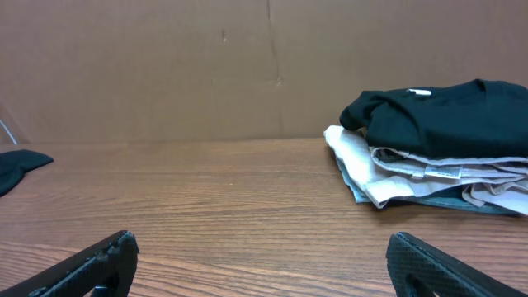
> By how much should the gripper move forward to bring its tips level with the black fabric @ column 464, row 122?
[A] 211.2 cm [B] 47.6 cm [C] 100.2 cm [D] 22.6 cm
D
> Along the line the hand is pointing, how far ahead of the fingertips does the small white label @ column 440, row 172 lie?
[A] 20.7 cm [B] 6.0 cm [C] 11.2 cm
A
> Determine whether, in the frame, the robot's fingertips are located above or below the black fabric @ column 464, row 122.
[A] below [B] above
A
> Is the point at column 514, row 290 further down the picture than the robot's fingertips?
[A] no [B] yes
B
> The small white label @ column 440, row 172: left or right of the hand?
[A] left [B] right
B
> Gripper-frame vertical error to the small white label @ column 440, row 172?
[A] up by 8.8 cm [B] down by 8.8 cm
B
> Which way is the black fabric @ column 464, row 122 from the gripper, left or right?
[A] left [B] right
B
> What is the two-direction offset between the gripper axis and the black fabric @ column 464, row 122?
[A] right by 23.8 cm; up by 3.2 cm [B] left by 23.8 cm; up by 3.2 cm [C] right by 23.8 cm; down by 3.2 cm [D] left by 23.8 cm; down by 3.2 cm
C
